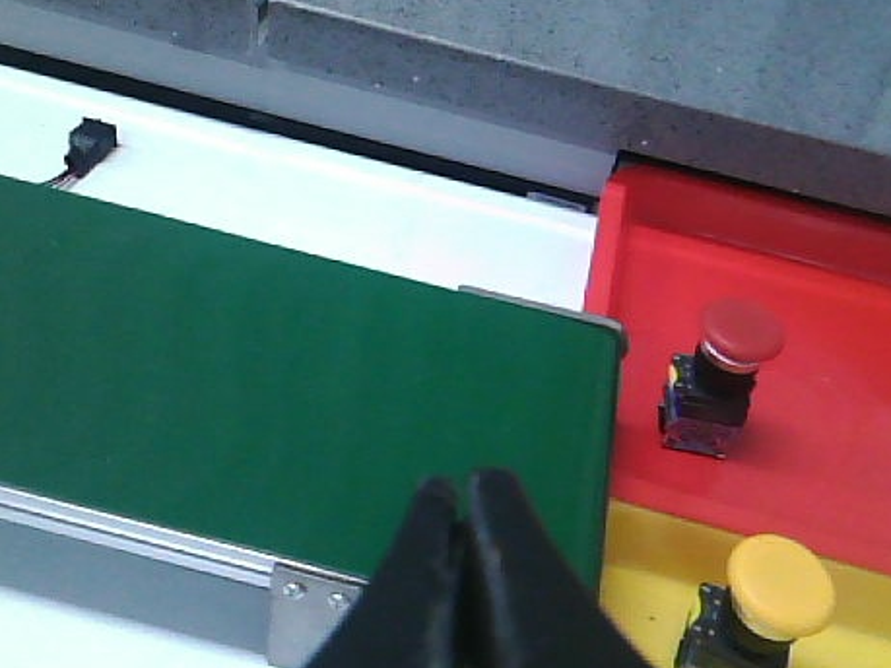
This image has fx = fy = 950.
the red button near [742, 331] side relative to gripper (left/right) ... right
end effector tip to the yellow button near [781, 587] distance (millimetres) ... 255
the red button near [742, 331] depth estimate (millimetres) ... 426
